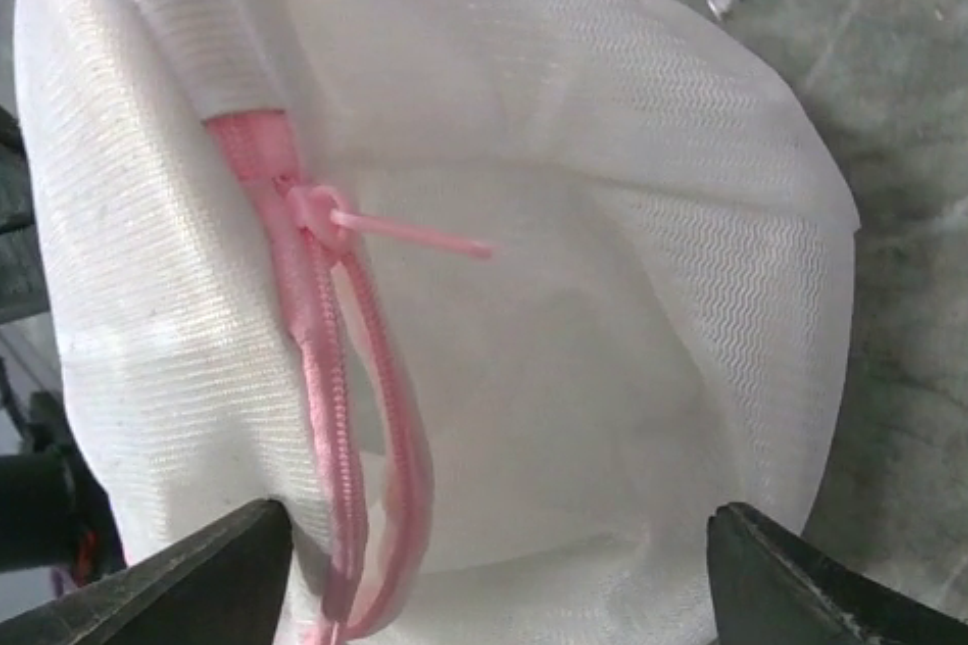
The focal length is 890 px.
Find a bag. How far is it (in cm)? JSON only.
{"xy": [346, 107], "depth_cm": 13.7}
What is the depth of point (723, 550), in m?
0.136
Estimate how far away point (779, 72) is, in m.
0.167
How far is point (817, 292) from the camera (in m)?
0.145
